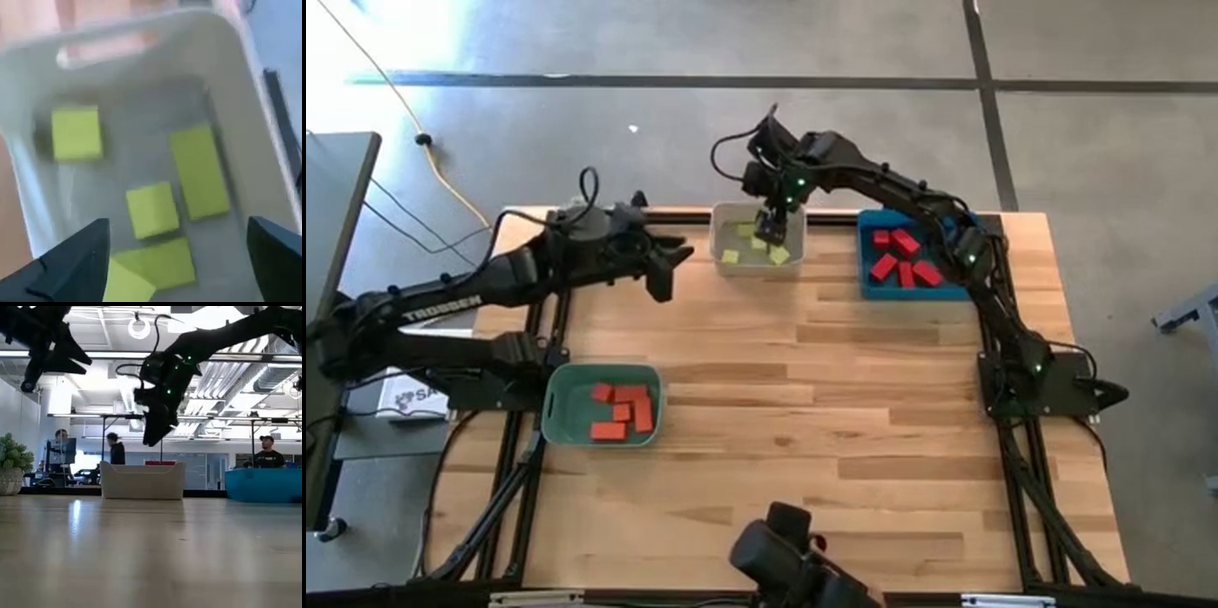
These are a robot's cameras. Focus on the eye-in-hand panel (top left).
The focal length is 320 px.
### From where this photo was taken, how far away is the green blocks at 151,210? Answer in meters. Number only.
0.206

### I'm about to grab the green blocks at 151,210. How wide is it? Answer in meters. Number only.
0.031

